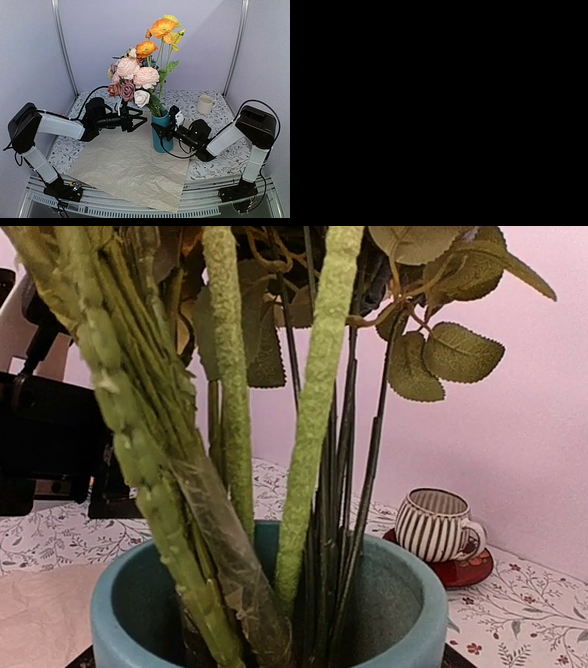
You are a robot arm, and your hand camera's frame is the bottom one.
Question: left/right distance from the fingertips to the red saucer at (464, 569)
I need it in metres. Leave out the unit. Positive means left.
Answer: -0.256

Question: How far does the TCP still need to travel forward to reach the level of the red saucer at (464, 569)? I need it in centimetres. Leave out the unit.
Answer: 24.3

